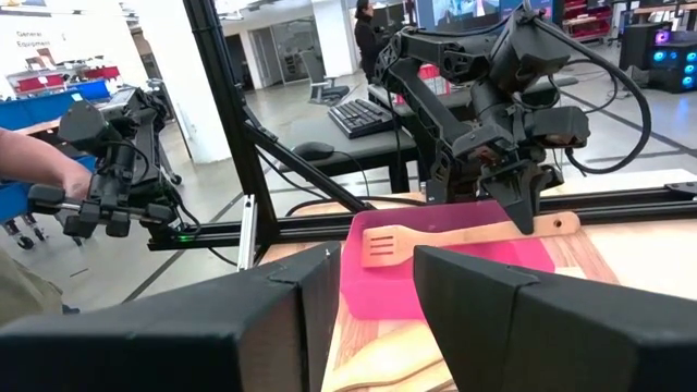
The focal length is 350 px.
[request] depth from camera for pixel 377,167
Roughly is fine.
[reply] 36 inches
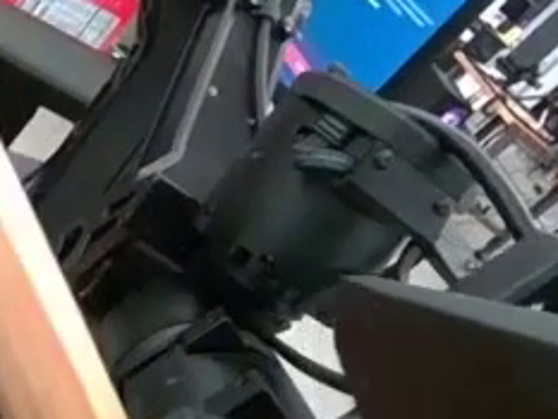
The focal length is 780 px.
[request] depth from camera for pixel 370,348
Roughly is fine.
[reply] 4 inches
